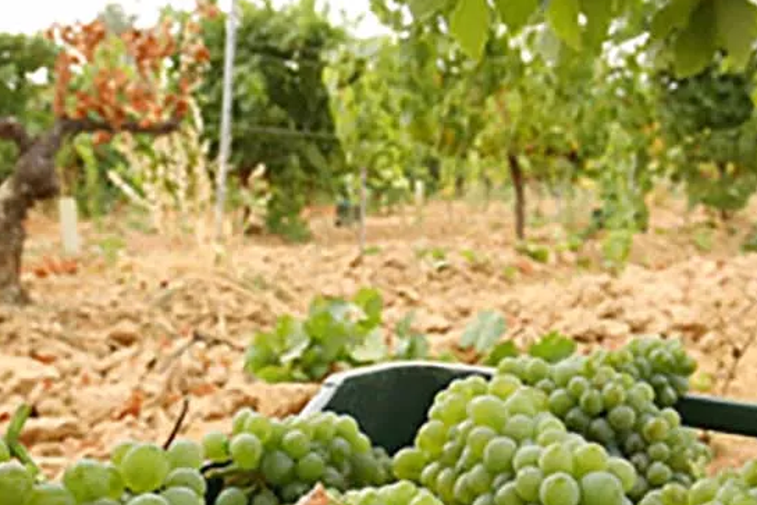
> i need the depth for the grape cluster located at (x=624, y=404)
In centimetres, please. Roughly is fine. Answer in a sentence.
It's about 74 centimetres away.
